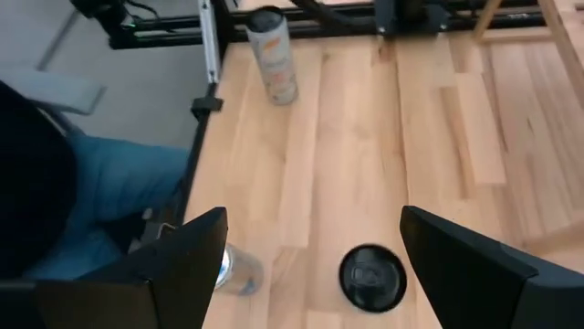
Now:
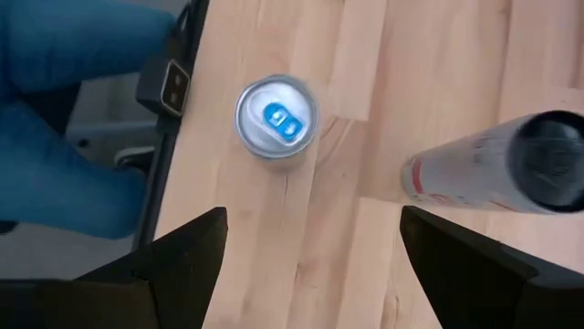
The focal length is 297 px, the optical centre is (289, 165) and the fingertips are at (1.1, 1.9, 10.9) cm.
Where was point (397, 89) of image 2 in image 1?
[328, 219]
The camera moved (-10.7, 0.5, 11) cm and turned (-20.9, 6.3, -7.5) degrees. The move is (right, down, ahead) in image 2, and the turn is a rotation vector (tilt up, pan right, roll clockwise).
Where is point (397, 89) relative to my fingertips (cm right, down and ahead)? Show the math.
Match in image 1: (328, 219)
Lens distortion: small
Corrected for the turn = (328, 219) rotated by (20.9, -6.3, 7.5) degrees = (295, 112)
Disparity in x = 295 - 397 = -102 px
Pixels from centre = 295 - 289 = 6 px
Depth = (focal length * move right - pixels from centre * move ahead) / disparity = (297 * (-10.7) - 6 * 11) / (-102) = (-3177.9 - 66) / (-102) = -3243.9 / (-102) = 31.8 cm
Right of the camera = (x - centre x) * depth / focal length = (397 - 289) * 31.8 / 297 = 11.6 cm
Down from the camera = (y - centre y) * depth / focal length = (89 - 165) * 31.8 / 297 = -8.1 cm
From the fingertips = (right, down, depth) - fingertips = (11.6, -8.1, 31.8) - (1.1, 1.9, 10.9) = (10.5, -10.0, 20.9) cm
Would the fingertips close on that exact spot? no
